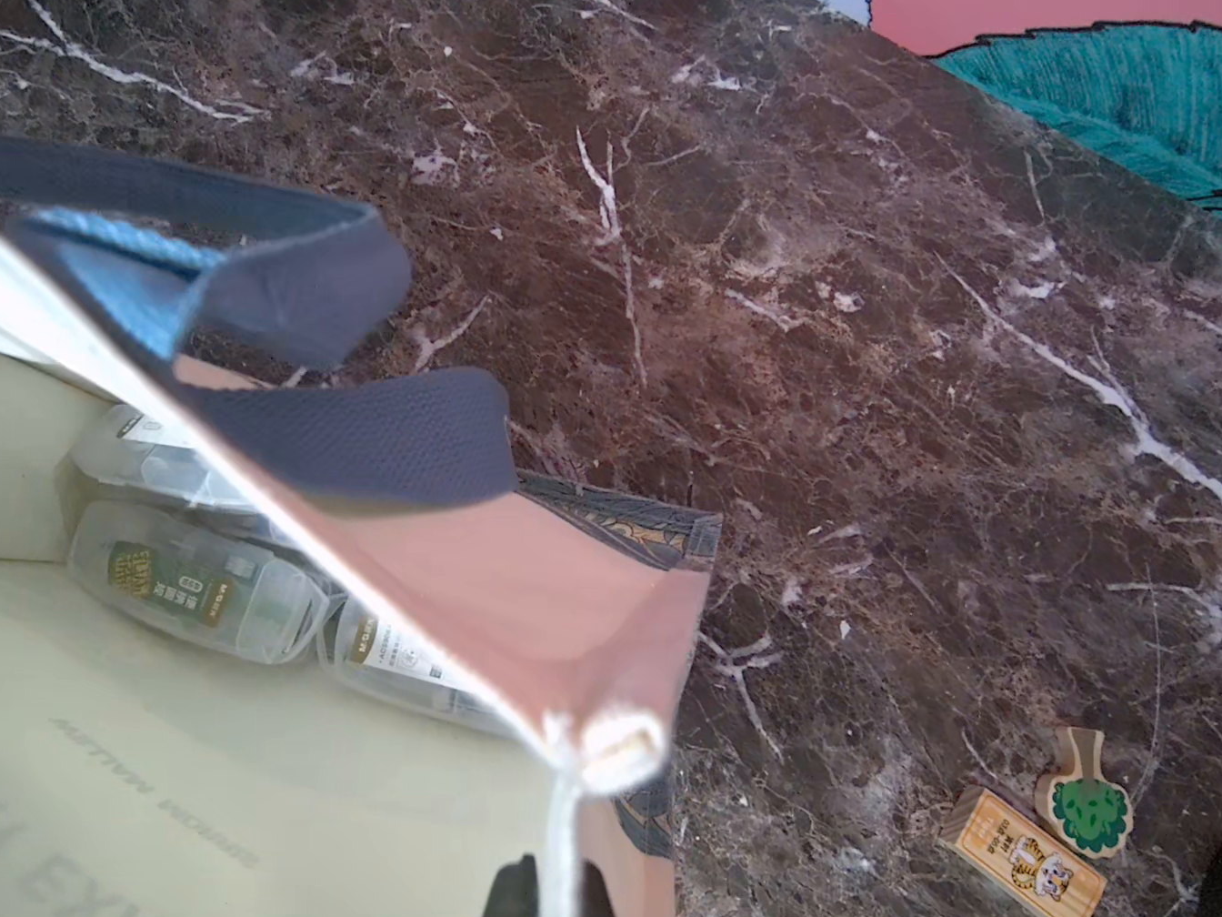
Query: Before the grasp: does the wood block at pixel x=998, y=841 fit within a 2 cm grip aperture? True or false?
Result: False
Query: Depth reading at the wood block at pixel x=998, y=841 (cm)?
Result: 28.0
